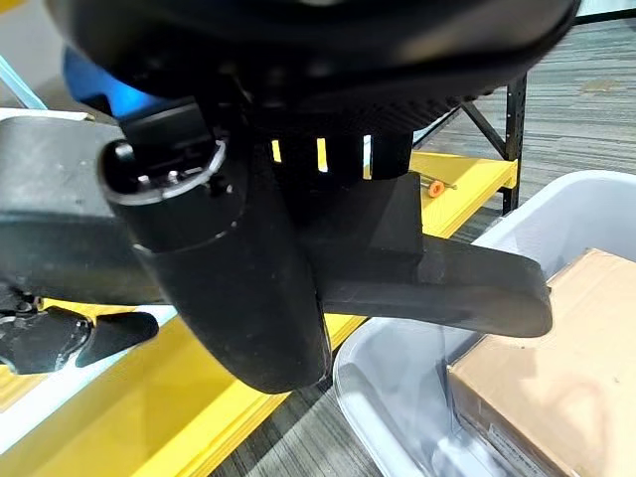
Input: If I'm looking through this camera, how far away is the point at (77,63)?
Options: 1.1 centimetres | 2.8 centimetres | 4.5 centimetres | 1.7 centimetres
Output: 4.5 centimetres
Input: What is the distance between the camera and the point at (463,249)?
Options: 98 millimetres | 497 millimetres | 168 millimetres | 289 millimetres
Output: 98 millimetres
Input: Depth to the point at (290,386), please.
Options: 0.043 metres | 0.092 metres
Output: 0.092 metres
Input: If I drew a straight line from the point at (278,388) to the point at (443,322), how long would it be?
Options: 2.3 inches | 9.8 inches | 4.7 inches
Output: 2.3 inches
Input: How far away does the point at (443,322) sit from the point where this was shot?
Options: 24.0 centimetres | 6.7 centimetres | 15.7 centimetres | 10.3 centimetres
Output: 10.3 centimetres
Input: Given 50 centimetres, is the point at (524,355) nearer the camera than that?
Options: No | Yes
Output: Yes
